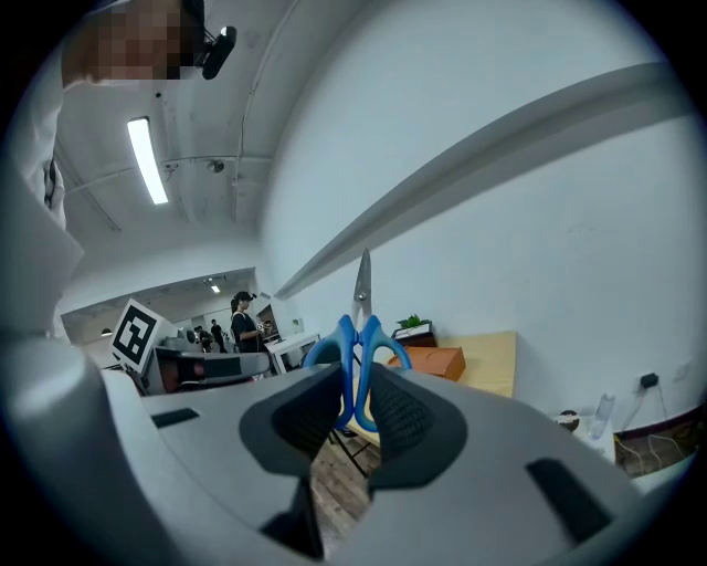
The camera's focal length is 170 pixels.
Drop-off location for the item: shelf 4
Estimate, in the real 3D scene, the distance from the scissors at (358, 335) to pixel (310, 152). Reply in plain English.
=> A string stretched from the scissors at (358, 335) to pixel (310, 152) would measure 1.564 metres.
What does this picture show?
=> A gripper holds a pair of blue-handled scissors in a white-walled room, with people and furniture in the background.
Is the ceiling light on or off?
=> The ceiling light is on.
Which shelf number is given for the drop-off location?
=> The drop-off location is shelf 4.
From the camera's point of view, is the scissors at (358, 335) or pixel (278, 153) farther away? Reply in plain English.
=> Of pixel (278, 153) and the scissors at (358, 335), the camera is farther from pixel (278, 153).
